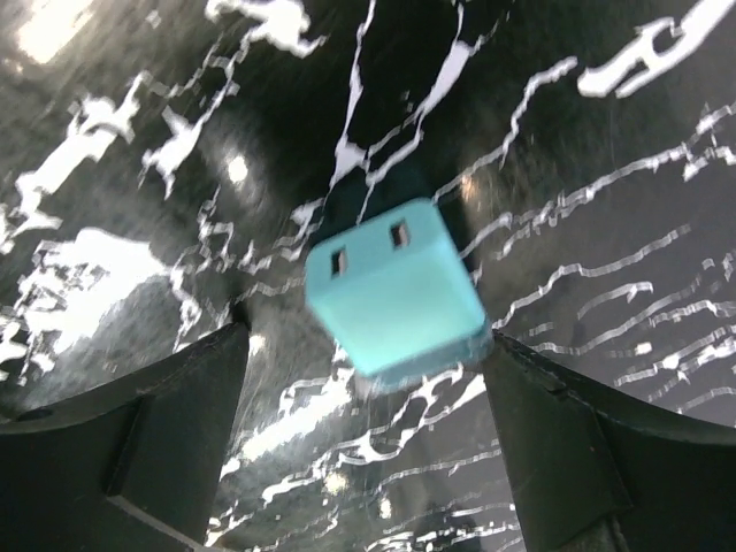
<question>I want to know how far the spot at (475, 37) is from the camera. Give it in centimetres. A rough figure will do. Format: JSON</question>
<answer>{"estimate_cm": 10}</answer>
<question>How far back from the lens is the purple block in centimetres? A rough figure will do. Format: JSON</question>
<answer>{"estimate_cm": null}</answer>
<question>Camera distance of the spot at (36, 145) in centimetres? A rough figure will do. Format: JSON</question>
<answer>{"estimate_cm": 10}</answer>
<question>Tell me how far into the scene the teal block sits, measured from the camera. Give it in centimetres. A rough figure will do. Format: JSON</question>
<answer>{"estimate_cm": 11}</answer>
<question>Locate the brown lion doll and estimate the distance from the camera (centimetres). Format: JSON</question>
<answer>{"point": null, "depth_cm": null}</answer>
